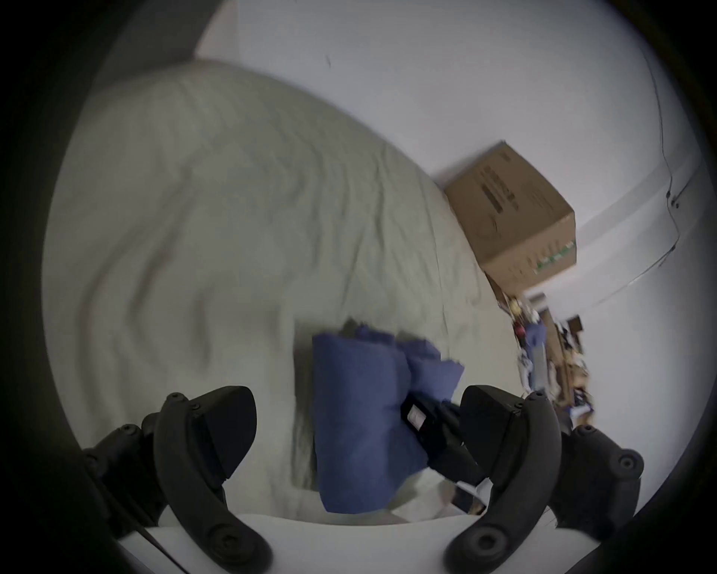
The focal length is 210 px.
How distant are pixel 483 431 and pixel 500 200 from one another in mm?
1066

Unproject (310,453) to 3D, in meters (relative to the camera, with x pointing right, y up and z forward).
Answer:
(-0.043, -0.147, 0.147)

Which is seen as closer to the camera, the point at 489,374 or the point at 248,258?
the point at 248,258

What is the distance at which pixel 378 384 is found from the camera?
0.182 m

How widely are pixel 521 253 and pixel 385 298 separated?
0.793 meters

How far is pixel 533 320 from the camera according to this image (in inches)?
37.82

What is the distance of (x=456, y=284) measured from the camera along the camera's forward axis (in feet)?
1.691

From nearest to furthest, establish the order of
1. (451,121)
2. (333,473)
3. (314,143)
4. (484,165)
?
(333,473), (314,143), (451,121), (484,165)

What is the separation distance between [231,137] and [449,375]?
48.9cm

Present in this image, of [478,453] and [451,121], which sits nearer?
[478,453]

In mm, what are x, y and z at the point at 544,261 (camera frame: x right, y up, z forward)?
(897, 129, 762)

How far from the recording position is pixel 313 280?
236 mm

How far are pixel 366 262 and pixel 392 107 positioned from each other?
896mm

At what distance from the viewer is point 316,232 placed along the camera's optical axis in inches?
10.79

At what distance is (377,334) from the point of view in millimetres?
245

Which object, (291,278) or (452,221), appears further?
(452,221)

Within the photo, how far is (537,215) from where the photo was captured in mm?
636

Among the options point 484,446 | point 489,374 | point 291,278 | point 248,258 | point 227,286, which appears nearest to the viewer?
point 484,446

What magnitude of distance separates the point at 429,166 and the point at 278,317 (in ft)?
3.843

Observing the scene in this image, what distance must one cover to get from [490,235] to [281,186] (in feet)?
2.912

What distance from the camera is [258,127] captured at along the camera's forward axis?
11.90 inches

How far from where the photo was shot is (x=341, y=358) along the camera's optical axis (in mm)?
172

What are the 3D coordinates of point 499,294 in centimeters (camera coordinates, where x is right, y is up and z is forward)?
(67.8, -3.4, 88.4)
